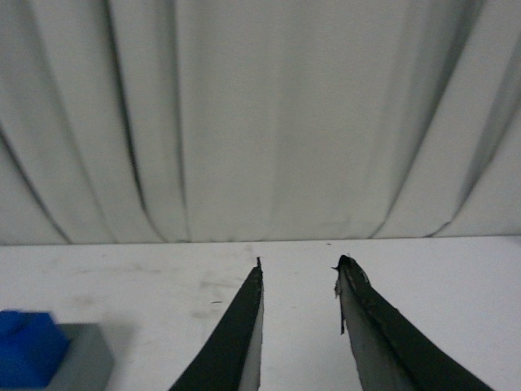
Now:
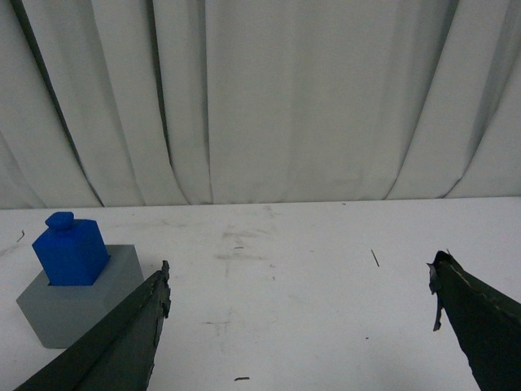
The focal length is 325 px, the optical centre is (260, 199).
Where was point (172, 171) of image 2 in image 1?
[145, 213]
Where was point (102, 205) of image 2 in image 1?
[70, 243]
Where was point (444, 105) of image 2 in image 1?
[438, 153]
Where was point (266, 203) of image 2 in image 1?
[247, 241]
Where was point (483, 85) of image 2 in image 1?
[480, 134]
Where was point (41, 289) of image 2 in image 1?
out of view
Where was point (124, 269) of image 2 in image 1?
[86, 358]
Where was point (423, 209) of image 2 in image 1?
[411, 252]
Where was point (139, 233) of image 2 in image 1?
[109, 281]
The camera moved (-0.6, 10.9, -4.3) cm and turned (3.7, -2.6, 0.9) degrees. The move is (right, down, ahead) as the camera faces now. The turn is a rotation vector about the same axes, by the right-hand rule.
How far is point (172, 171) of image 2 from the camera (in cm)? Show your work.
Match in image 1: (145, 213)
Lens distortion: small
Corrected for the turn = (145, 213) rotated by (-3.7, 2.6, -0.9) degrees = (161, 235)
Disparity in y = 235 - 171 = 64 px
Pixels from centre = 235 - 199 = 36 px
Depth = (focal length * move down - pixels from centre * move ahead) / disparity = (325 * 10.9 - 36 * (-4.3)) / 64 = (3542.5 - (-154.8)) / 64 = 3697.3 / 64 = 57.8 cm
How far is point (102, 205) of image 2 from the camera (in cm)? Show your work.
Match in image 1: (70, 243)
Lens distortion: small
Corrected for the turn = (70, 243) rotated by (-3.7, 2.6, -0.9) degrees = (88, 266)
Disparity in y = 266 - 205 = 61 px
Pixels from centre = 266 - 199 = 67 px
Depth = (focal length * move down - pixels from centre * move ahead) / disparity = (325 * 10.9 - 67 * (-4.3)) / 61 = (3542.5 - (-288.1)) / 61 = 3830.6 / 61 = 62.8 cm
